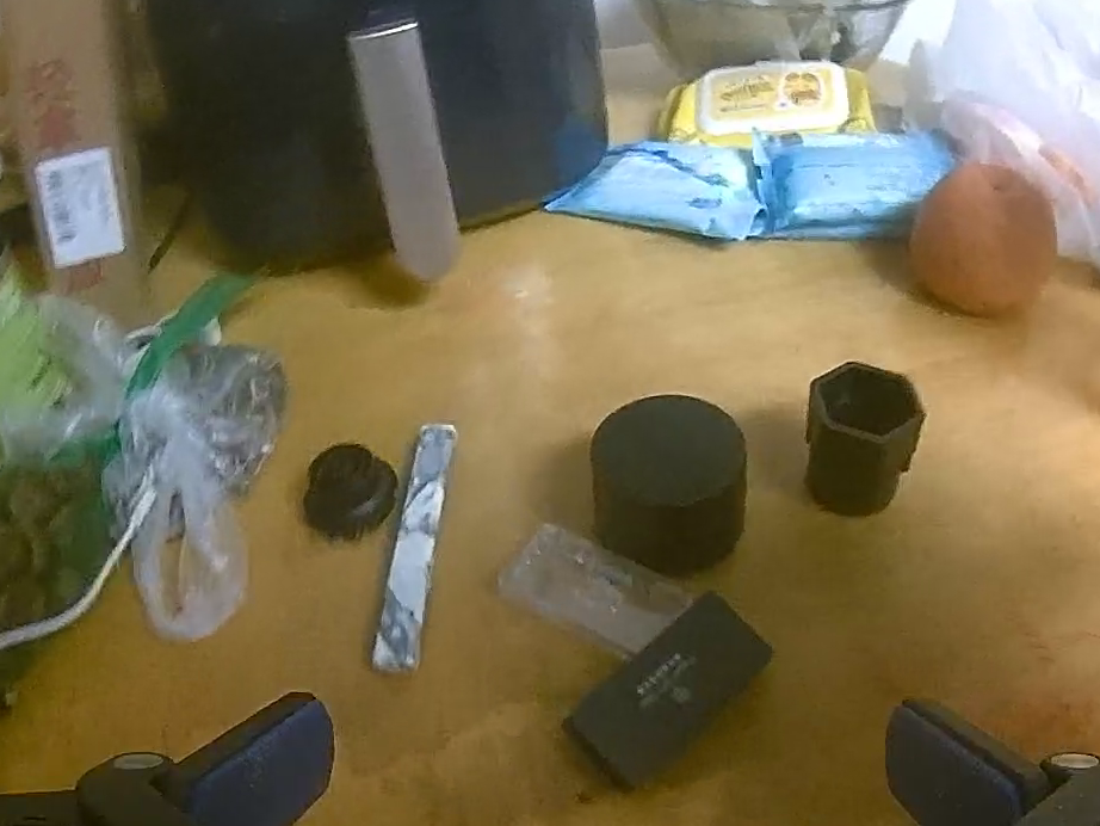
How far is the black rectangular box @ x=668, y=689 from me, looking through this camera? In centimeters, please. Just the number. 28.2
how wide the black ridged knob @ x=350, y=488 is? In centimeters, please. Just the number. 4.0
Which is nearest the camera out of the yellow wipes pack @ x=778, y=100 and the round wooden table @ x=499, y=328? round wooden table
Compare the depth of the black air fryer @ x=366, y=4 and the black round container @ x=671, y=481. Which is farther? black air fryer
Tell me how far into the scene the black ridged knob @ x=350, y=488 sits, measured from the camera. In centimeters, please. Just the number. 35.0
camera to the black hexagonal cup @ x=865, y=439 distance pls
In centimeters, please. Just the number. 31.2
